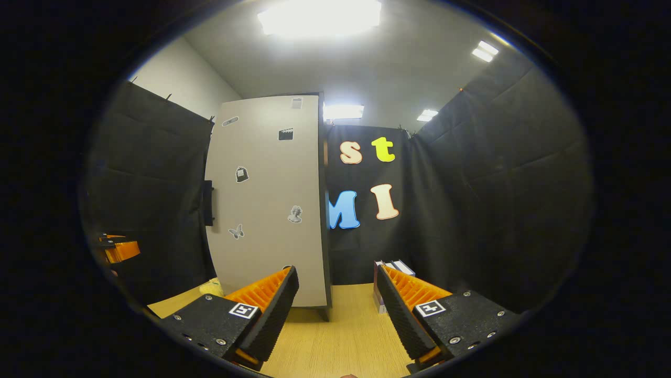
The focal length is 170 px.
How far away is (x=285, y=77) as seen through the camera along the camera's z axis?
5.513 ft

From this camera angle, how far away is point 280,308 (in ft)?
0.285

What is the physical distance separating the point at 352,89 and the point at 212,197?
2553mm

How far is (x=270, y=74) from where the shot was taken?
5.062ft

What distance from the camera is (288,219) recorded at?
1.394ft

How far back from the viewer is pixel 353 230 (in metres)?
1.062

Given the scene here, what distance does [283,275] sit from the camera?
129 millimetres

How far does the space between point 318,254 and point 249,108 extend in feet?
1.840

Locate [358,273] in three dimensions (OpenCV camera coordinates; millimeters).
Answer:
(143, 585, 953)

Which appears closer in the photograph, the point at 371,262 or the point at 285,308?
the point at 285,308

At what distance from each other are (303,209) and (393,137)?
4.174 feet

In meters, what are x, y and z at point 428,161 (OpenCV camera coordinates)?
(0.665, -0.254, 1.063)

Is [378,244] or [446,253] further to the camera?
[378,244]

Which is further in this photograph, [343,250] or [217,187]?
[343,250]

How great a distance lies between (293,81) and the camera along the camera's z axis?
1787 mm

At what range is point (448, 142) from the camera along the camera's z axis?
0.836 meters

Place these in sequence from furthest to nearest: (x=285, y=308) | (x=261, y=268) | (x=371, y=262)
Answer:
(x=371, y=262) → (x=261, y=268) → (x=285, y=308)

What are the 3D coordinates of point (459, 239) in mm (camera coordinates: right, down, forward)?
(667, 287, 697)

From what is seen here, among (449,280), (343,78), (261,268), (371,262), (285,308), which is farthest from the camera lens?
(343,78)

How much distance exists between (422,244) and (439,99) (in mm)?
2878

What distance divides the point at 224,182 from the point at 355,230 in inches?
33.37

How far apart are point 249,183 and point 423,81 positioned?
2.820m

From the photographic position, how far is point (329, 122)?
4.602 ft
